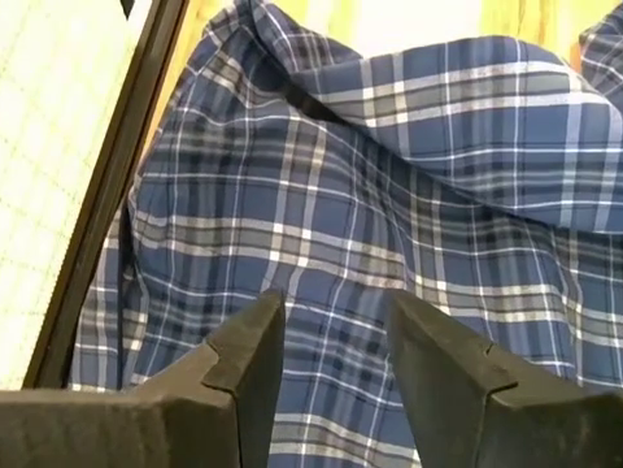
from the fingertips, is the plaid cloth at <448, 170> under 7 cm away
no

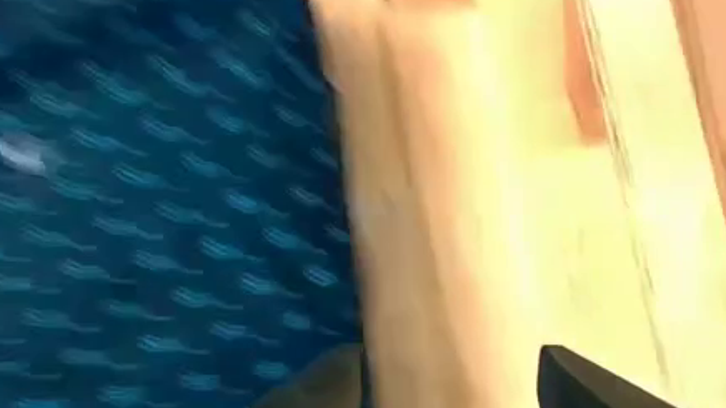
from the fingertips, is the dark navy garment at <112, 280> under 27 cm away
yes

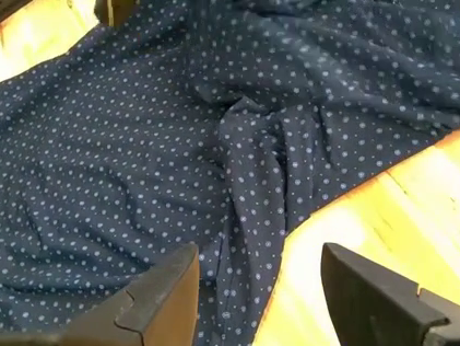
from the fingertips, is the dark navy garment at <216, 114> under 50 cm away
yes

